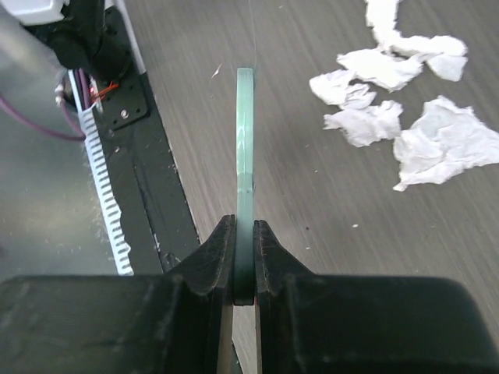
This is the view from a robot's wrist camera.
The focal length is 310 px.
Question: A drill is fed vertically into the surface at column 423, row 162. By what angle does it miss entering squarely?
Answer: 38°

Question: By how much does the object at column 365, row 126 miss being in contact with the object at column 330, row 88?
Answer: 1.1 centimetres

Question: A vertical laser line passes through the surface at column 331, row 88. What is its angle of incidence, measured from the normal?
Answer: 11°

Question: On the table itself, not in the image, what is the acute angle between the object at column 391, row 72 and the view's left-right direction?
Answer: 25°

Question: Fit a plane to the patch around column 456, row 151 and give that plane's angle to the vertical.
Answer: 78°

